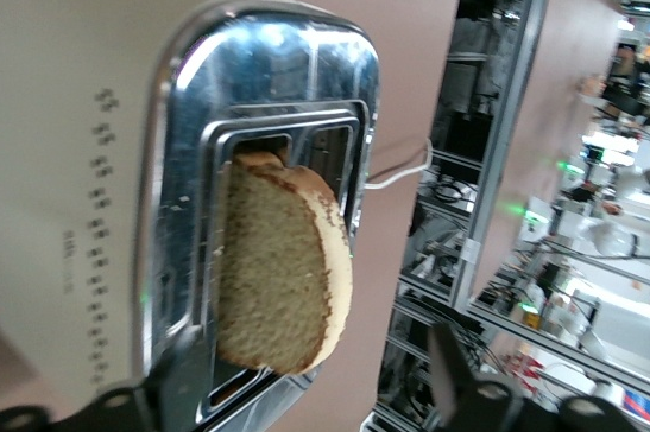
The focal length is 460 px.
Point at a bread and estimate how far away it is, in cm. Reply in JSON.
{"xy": [284, 293], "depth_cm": 20.1}
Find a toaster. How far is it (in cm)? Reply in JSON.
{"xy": [121, 91], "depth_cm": 16.4}
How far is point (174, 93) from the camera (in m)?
0.156
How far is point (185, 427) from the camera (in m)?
0.129
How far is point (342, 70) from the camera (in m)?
0.228
